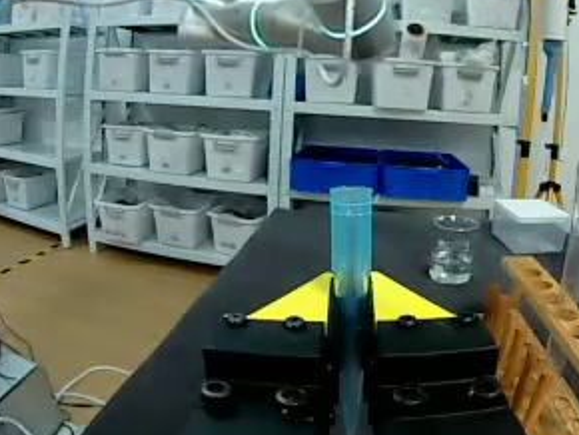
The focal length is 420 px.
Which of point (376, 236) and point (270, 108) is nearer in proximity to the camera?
point (376, 236)

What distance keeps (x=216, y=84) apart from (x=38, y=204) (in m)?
1.70

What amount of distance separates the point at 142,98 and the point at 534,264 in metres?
2.10

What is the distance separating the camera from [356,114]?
1884 millimetres

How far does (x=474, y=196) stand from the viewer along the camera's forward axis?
1938 mm

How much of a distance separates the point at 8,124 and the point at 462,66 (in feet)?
9.96

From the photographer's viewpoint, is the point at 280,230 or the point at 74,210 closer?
the point at 280,230

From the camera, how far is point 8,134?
8.552 ft

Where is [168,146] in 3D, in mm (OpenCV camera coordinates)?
(-639, -348, 2132)

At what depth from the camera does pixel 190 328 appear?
432mm

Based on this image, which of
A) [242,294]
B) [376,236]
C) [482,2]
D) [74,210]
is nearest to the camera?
[242,294]

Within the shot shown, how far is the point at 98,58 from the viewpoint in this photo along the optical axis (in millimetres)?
2200

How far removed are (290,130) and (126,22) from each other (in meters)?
1.12

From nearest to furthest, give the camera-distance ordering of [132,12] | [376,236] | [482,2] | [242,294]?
[242,294], [376,236], [482,2], [132,12]

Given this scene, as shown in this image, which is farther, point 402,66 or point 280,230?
point 402,66

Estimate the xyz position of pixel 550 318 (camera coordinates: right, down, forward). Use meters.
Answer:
(0.192, 0.088, 0.272)

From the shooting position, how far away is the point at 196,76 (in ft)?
6.87

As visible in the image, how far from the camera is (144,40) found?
99.52 inches

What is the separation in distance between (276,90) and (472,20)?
100.7cm

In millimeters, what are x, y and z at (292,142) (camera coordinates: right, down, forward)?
(14, -396, 2216)

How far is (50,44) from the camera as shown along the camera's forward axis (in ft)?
8.63

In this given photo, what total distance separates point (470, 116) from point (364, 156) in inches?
26.61

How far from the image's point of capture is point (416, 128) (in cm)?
237.5
